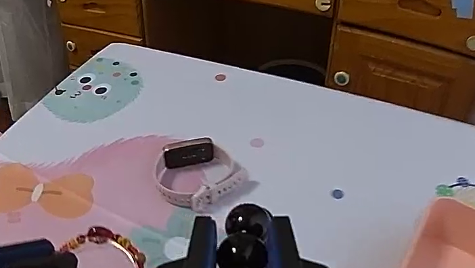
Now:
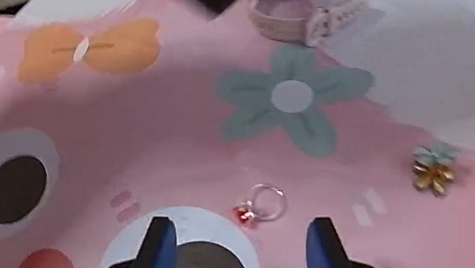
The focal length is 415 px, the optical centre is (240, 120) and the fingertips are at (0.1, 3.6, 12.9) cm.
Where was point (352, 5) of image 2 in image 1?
[231, 181]
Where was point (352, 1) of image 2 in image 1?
[232, 177]
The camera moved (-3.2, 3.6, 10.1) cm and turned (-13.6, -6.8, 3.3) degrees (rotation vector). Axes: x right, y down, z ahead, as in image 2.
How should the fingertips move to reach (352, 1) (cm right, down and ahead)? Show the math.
In image 1: (232, 177)
Lens distortion: too large to triangulate
Estimated depth ≈ 22.5 cm
Right of the camera ≈ 6.4 cm
Down from the camera ≈ -6.8 cm
Offset = (right, down, depth) − fingertips = (6.4, -6.8, 22.5) − (0.1, 3.6, 12.9) = (6.3, -10.4, 9.6) cm
Is that point where the fingertips would close? no
